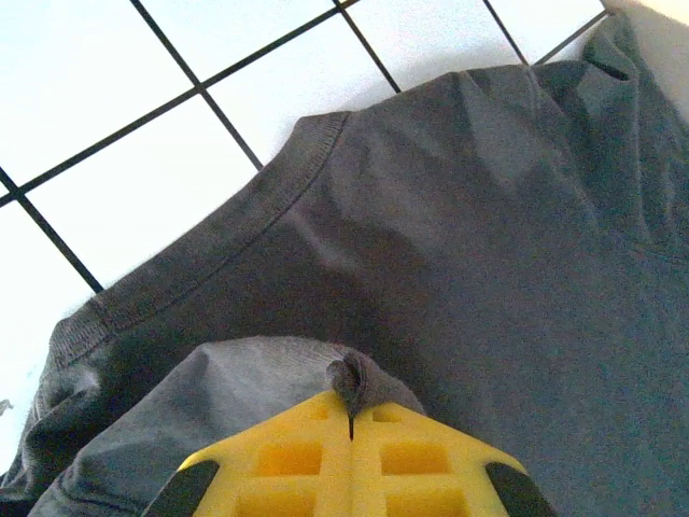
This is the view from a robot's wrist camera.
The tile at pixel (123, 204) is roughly 2.1 in across.
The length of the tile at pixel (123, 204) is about 3.7 in.
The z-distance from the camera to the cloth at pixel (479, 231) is 10.6 in.
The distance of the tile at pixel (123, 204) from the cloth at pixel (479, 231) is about 8.0 in.
